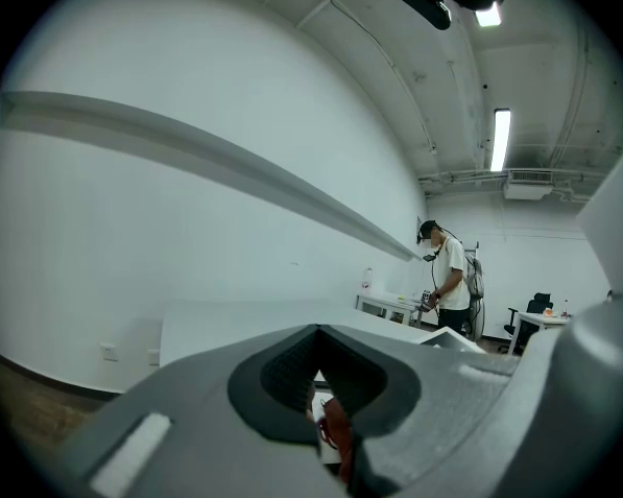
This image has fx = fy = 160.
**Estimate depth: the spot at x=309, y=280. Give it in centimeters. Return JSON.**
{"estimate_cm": 112.0}

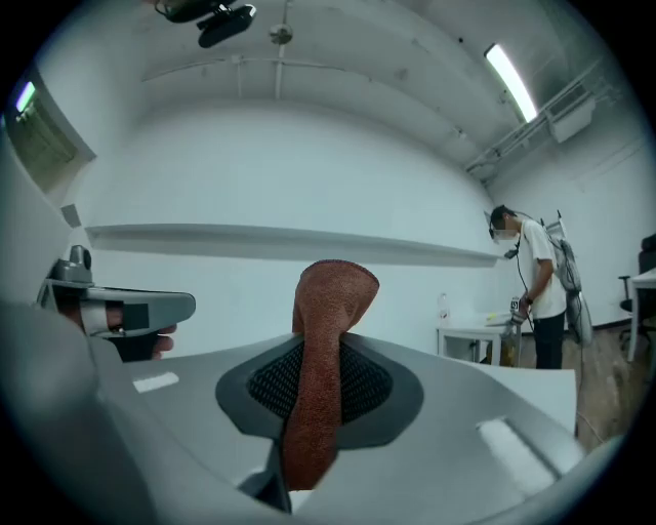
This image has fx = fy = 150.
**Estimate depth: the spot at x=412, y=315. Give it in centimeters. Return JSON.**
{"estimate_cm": 108.9}

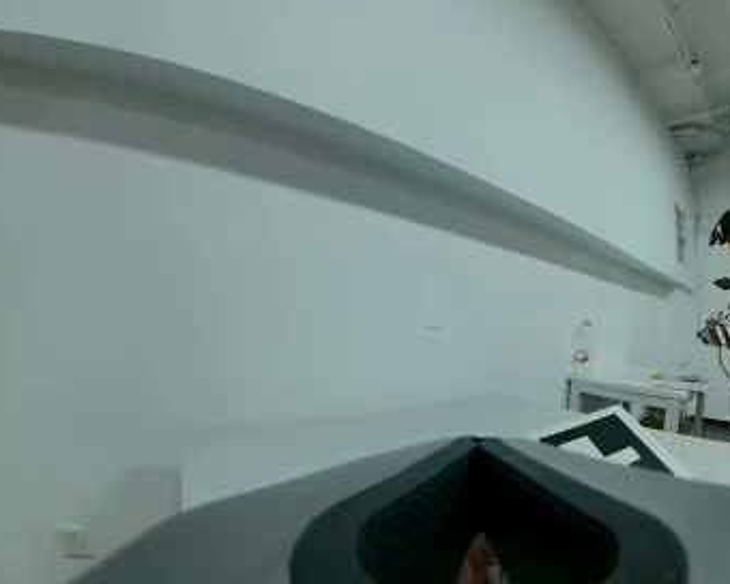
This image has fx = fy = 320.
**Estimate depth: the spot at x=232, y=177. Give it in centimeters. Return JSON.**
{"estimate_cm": 79.7}

